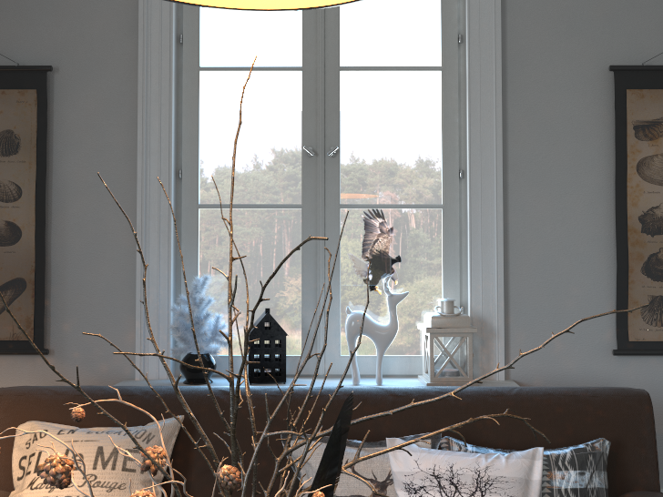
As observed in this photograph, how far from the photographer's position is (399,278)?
322cm

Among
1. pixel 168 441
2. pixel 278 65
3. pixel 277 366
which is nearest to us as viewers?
pixel 168 441

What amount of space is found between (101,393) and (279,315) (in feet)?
2.73

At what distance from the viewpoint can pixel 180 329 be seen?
3.05 m

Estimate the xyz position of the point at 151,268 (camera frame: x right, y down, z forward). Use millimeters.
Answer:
(-709, 78, 3196)

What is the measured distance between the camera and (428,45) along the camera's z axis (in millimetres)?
3227

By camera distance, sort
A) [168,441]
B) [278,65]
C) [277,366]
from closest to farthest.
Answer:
[168,441] < [277,366] < [278,65]

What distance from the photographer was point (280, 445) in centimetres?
255

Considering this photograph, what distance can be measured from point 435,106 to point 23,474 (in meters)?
2.00

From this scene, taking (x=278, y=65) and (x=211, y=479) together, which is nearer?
(x=211, y=479)

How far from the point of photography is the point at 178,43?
10.8 feet

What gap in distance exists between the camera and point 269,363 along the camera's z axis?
3044 millimetres

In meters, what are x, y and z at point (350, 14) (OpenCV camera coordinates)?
(0.07, -0.93, 3.24)

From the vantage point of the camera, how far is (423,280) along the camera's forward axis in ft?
10.5

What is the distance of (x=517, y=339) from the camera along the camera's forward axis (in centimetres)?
315

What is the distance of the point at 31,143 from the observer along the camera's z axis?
3.20 m

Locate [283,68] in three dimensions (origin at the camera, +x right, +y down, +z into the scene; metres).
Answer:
(-0.19, -0.71, 3.24)

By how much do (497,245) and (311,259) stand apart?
28.8 inches

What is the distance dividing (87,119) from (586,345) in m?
2.16

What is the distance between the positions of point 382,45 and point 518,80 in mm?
554

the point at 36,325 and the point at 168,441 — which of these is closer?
the point at 168,441

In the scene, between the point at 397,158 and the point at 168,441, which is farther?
the point at 397,158

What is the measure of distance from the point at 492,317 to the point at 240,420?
1111 mm
